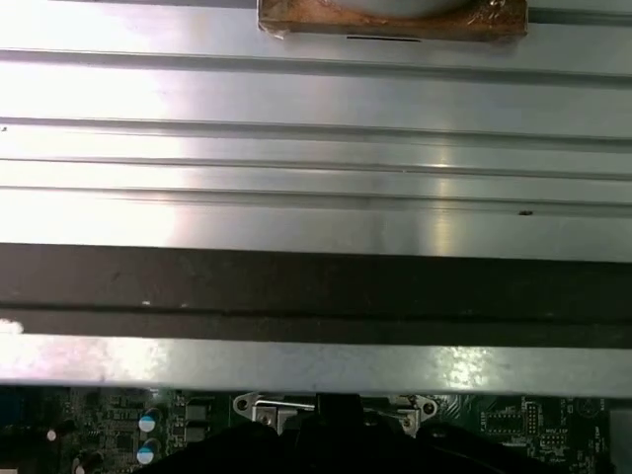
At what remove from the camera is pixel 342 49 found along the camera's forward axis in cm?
23.1

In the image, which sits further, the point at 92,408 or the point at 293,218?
the point at 293,218

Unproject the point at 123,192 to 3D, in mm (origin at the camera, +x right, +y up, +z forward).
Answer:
(-113, 29, 233)

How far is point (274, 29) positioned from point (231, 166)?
0.083 m

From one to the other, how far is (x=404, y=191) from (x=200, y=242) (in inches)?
4.97

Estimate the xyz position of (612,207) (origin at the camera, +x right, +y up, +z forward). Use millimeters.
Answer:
(188, 21, 243)

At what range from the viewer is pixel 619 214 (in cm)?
24.4

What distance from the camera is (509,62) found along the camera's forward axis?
23.5cm

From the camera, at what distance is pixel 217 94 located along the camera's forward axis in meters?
0.229

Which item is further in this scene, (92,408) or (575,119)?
(575,119)

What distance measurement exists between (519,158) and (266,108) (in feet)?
0.513

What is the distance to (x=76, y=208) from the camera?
0.757 feet

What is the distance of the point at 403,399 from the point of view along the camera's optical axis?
19.6 cm

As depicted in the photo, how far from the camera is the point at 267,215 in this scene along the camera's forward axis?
0.776 feet

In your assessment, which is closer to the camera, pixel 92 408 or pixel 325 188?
pixel 92 408

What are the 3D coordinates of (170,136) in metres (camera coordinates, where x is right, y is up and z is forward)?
(-0.085, 0.061, 0.230)

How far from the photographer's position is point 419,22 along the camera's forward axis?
22.5 cm

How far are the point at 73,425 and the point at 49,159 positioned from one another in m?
0.149

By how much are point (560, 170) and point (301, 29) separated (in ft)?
0.586

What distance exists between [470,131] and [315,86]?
0.096 meters

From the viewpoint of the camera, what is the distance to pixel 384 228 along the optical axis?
239mm
